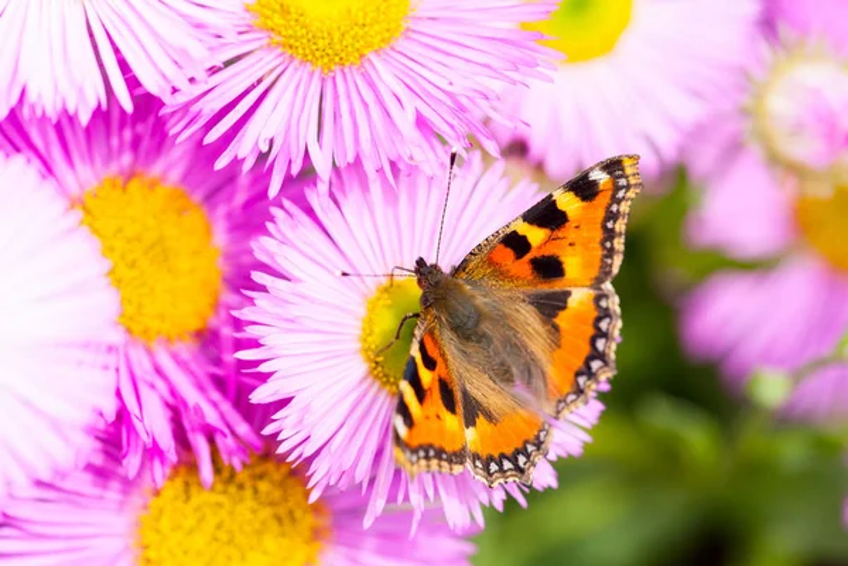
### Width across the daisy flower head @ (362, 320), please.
Approximately 3.5 centimetres.

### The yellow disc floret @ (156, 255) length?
Approximately 1.7 centimetres.

